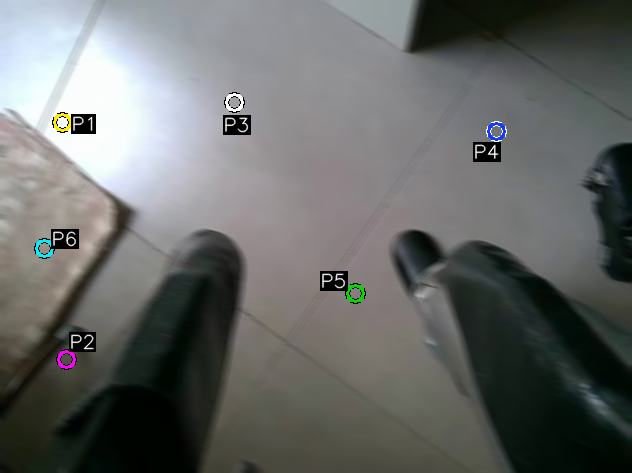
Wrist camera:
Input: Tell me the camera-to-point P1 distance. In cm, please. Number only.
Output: 71.4
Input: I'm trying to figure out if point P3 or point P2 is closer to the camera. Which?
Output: point P3
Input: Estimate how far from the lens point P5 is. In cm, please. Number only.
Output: 67.7
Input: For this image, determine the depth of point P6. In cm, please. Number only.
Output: 74.4
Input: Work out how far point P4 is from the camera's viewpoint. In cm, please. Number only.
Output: 61.2
